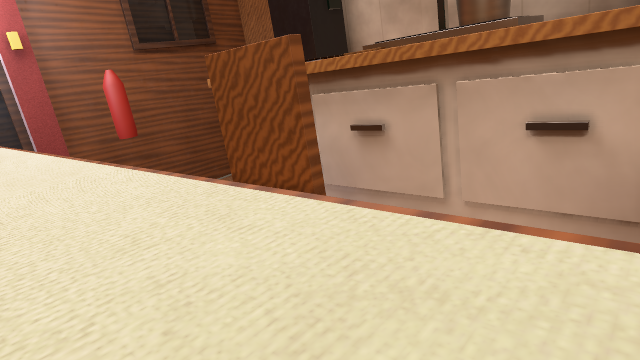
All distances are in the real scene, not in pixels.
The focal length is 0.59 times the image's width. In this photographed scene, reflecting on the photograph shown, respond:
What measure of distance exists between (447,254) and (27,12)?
325.1cm

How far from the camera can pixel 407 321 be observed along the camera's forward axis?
0.141 meters

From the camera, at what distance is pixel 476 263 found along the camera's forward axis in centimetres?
17.1

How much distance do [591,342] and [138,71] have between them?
342.4 cm

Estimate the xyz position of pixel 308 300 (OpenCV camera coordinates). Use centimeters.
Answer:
(-0.5, 5.1, 16.4)

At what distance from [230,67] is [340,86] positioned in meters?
0.901

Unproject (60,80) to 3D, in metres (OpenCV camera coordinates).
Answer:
(-1.803, -0.691, 2.675)

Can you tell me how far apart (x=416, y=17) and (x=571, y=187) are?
1.532m

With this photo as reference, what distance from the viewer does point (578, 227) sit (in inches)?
59.33

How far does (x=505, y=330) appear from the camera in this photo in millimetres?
130

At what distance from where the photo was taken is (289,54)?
108.2 cm

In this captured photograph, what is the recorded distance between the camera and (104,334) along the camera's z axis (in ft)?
0.535

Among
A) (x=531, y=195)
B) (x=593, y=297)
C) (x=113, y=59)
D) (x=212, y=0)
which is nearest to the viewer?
(x=593, y=297)

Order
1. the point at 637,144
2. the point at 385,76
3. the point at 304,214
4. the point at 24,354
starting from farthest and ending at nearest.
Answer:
1. the point at 385,76
2. the point at 637,144
3. the point at 304,214
4. the point at 24,354

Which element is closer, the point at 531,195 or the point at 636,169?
the point at 636,169

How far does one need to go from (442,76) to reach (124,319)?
1.712 meters

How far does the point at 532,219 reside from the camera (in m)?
1.615

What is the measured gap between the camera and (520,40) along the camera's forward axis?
1.351 m

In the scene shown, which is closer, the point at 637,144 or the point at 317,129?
the point at 637,144

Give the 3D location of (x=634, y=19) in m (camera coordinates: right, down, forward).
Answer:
(0.929, -0.474, 1.138)

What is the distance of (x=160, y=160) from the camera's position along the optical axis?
323.9 centimetres

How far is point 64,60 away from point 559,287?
3270 millimetres

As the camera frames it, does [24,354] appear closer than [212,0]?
Yes
